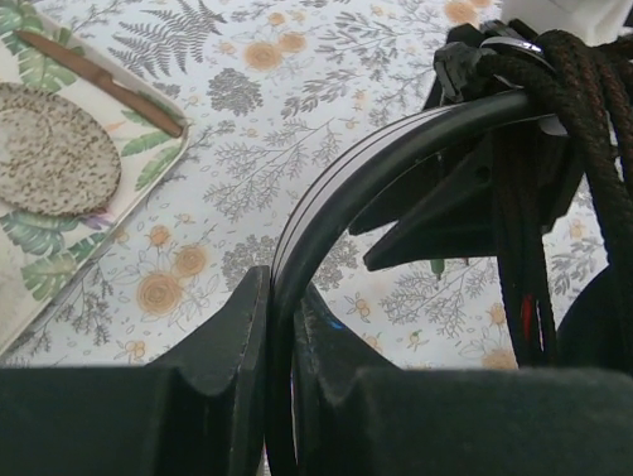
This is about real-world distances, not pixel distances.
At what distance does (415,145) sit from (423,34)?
1.800 feet

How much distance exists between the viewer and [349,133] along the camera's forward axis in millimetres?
535

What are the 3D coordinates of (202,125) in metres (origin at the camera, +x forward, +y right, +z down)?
(0.508, -0.120, -0.118)

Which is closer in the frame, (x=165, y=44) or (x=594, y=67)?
(x=594, y=67)

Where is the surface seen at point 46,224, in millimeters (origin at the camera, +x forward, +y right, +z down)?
(439, -249, -13)

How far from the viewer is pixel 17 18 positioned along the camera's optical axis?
507 mm

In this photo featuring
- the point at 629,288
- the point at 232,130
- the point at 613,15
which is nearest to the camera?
the point at 629,288

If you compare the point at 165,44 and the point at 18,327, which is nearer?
the point at 18,327

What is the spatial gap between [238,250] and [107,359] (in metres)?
0.15

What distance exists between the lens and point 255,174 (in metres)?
0.50

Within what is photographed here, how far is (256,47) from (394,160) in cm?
49.3

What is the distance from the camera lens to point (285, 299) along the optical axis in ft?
0.37

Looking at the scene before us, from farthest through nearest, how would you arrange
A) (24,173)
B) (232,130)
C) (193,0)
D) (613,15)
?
(193,0)
(232,130)
(24,173)
(613,15)

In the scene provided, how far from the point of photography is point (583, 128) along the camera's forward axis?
0.11 m

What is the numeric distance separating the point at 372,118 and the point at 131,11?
300mm

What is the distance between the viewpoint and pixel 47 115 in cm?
46.8

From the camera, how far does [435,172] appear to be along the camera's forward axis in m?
0.27

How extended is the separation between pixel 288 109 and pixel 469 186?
1.092ft

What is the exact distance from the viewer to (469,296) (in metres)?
0.49

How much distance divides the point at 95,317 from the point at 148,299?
48 mm

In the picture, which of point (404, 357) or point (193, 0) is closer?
point (404, 357)

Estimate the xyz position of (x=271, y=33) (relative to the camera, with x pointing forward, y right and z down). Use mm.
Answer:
(564, -52, -237)

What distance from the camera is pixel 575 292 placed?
51.7 centimetres
